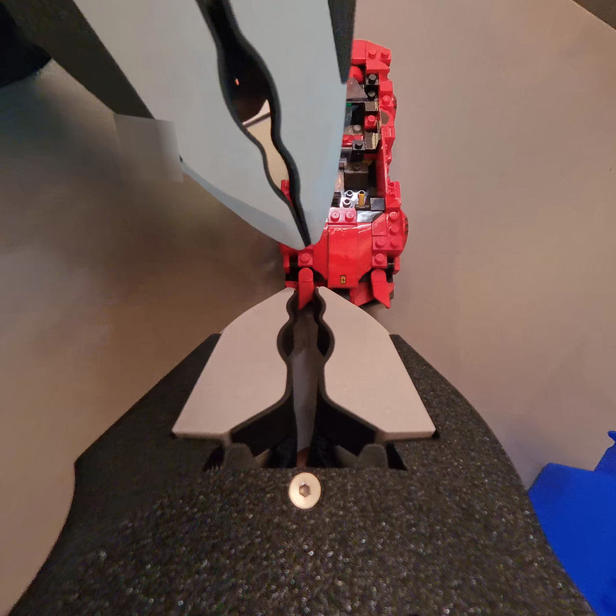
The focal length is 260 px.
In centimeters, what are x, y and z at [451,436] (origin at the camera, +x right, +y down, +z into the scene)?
(3.5, 3.1, 6.3)

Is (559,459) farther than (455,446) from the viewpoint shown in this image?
Yes

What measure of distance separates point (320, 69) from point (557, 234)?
18.3cm

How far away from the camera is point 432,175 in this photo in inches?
7.18

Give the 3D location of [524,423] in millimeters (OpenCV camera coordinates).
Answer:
(116, 62, 140)

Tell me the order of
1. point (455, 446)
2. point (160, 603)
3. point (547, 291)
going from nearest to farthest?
point (160, 603)
point (455, 446)
point (547, 291)

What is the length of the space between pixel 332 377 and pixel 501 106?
251mm

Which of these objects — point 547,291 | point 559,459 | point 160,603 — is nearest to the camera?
point 160,603

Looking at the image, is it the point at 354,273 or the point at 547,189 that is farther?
the point at 547,189

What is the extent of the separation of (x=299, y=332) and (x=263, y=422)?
0.289ft

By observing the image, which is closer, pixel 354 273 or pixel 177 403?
pixel 177 403

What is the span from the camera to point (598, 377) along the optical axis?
14.6 centimetres

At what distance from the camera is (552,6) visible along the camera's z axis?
226mm

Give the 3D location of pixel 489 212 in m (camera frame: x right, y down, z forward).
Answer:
(0.121, -0.063, 0.174)

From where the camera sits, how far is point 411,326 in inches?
6.09

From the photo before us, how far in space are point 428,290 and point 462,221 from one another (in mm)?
55

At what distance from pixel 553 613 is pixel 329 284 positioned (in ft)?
0.394

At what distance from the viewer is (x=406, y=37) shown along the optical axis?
21.7cm

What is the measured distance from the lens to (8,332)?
15.4cm

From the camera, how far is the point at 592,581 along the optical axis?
84 mm

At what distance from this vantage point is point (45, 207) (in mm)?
176

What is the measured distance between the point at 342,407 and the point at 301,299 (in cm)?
8.1

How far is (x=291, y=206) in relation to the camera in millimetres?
101
